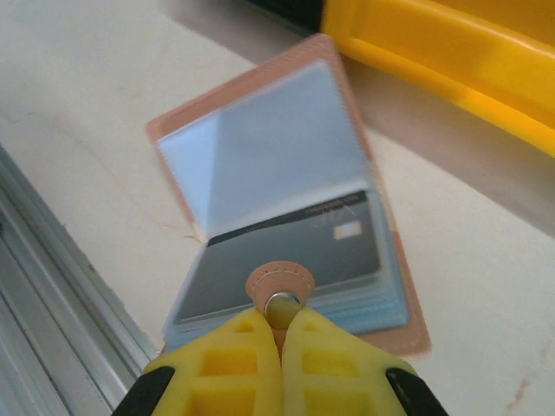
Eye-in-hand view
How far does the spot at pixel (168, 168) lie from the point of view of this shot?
18.7 cm

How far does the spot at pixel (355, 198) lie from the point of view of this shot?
15.4 cm

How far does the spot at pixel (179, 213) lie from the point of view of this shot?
20.4 cm

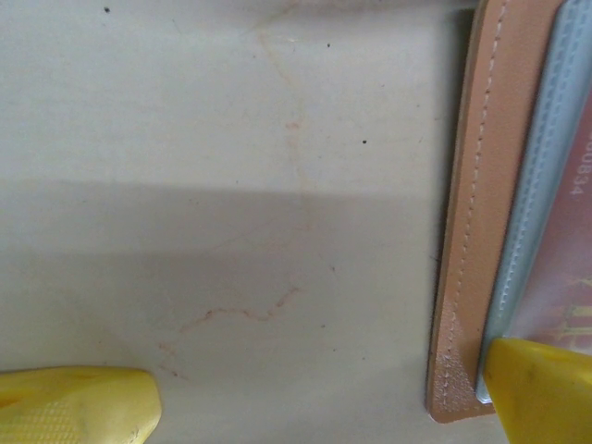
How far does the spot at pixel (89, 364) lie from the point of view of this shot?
7.3 cm

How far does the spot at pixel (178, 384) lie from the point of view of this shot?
7.8 cm

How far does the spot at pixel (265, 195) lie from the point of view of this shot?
6.5 cm

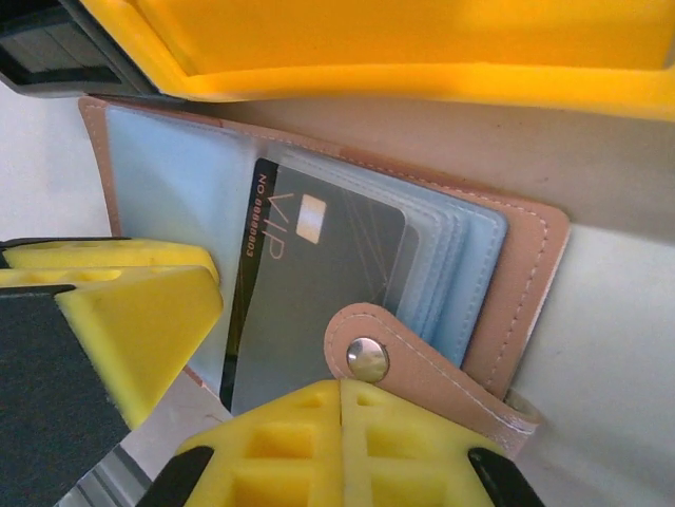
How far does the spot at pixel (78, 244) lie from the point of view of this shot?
14.1 cm

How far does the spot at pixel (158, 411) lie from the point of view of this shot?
20.0 cm

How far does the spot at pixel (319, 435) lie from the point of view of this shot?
6.8 cm

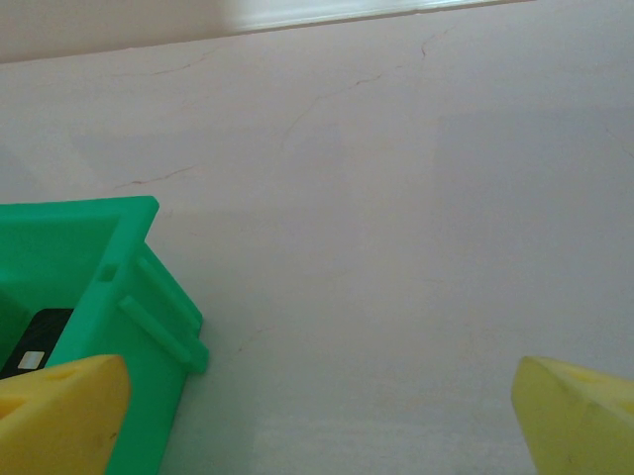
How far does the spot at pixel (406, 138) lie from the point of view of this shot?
26.1 cm

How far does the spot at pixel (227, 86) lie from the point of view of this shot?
34.7 cm

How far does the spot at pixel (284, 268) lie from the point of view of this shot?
20.9 cm

